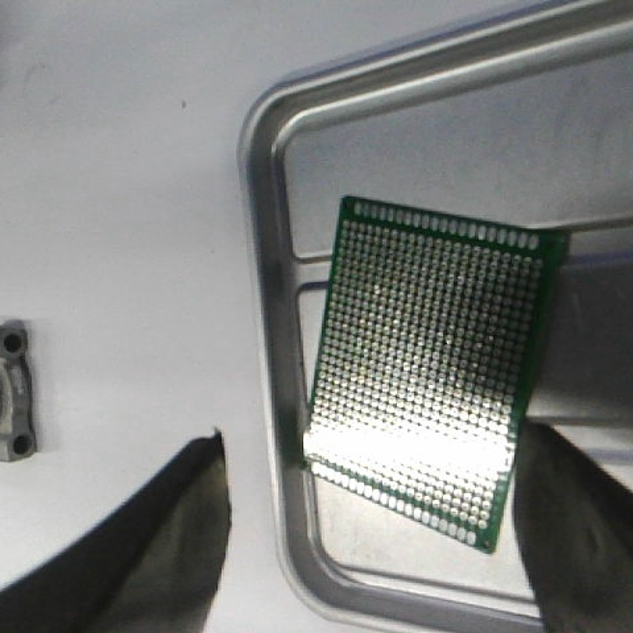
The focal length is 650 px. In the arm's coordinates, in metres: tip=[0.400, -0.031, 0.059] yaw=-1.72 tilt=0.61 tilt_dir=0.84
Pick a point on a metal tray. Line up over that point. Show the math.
Metal tray: at (620, 124)
Spot straight below the gripper: (476, 422)
Gap right in the image ≈ 0.034 m
Gap up in the image ≈ 0.068 m
Image right, in the arm's axes = (cos(yaw), sin(yaw)) = (cos(-1.72), sin(-1.72)) = (-0.149, -0.989)
Image up, in the arm's axes = (-sin(yaw), cos(yaw)) = (0.989, -0.149)
Move = gap right × image right + gap up × image up = 0.034 × (-0.149, -0.989) + 0.068 × (0.989, -0.149) = (0.062, -0.044) m
Target = tip + move = (0.400, -0.031) + (0.062, -0.044) = (0.462, -0.075) m
Distance to move = √(0.062² + (-0.044)²) = 0.076 m
Lined up before the move (within 0.02 m)? 0.076 ≥ 0.02, so no
